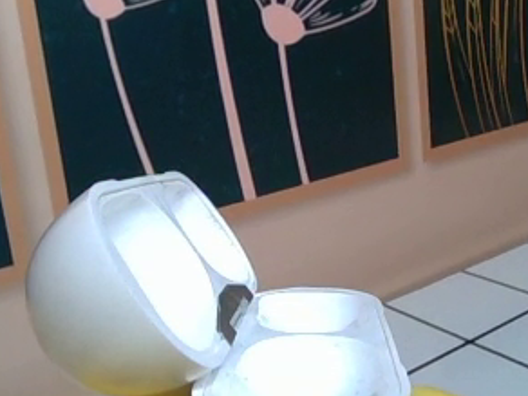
If you faced the camera, which of your ears, right or left, would be nearer to the lid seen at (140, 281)?
right

If this photo were mirrored side-to-side, on which side of centre would the lid be: right or left?
right

